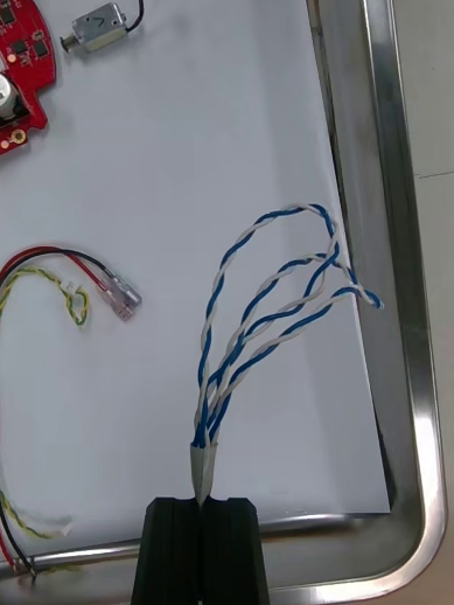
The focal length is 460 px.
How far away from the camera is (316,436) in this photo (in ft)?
0.737

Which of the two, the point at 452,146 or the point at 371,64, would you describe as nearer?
the point at 371,64

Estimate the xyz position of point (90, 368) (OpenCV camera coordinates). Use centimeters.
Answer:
(-6.6, 3.2, 22.0)

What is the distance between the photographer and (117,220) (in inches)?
8.19

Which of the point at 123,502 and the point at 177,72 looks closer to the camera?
the point at 177,72

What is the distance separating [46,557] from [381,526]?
0.167 meters

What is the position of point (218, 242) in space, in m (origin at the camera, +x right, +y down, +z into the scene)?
(-0.004, -0.028, 0.210)

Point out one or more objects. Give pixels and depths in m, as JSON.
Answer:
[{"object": "metal tray", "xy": [402, 266], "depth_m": 0.184}]

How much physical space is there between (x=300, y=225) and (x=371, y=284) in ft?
0.132

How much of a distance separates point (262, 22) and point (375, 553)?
24.1 centimetres

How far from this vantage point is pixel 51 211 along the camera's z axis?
207 millimetres

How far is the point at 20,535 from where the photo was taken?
0.234 metres

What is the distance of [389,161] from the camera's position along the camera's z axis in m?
0.178

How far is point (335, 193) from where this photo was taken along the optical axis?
0.206 metres

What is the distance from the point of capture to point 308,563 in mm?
217

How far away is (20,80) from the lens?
0.631 feet

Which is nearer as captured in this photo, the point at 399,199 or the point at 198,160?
the point at 399,199

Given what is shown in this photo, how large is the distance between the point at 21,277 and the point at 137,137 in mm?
85
